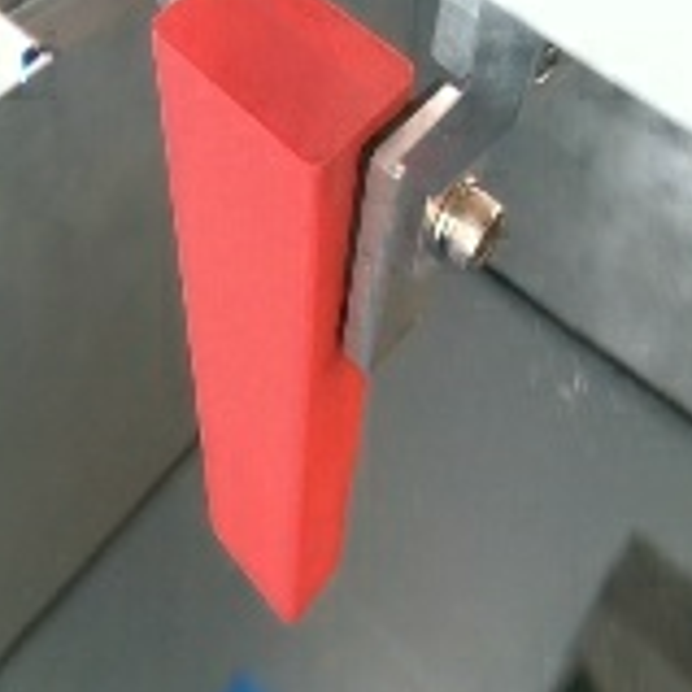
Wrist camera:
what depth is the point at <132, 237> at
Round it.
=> 44cm
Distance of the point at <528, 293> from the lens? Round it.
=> 57cm
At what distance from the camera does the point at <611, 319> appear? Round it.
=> 55cm
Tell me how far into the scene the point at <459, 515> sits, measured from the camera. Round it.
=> 47cm
